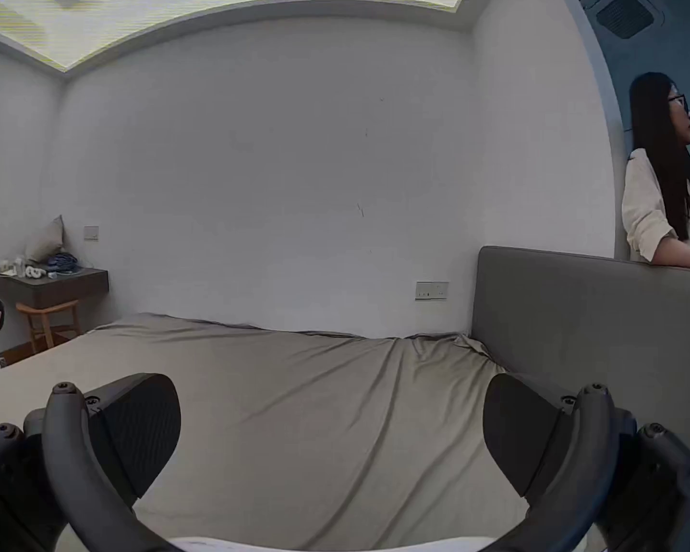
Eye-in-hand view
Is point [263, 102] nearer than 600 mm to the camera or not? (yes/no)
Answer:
No.
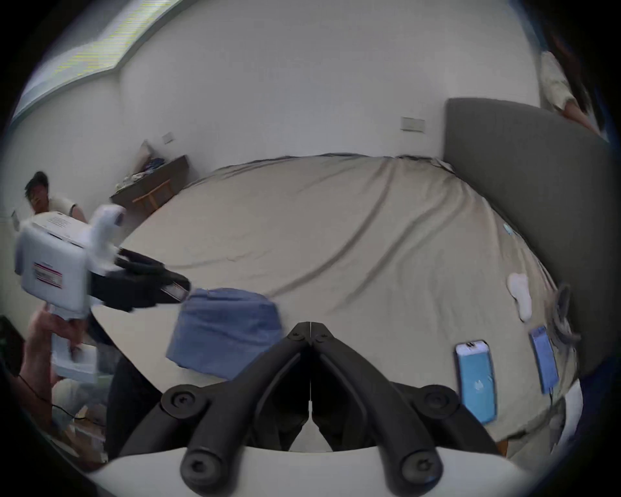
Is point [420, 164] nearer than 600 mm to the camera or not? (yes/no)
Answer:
No.
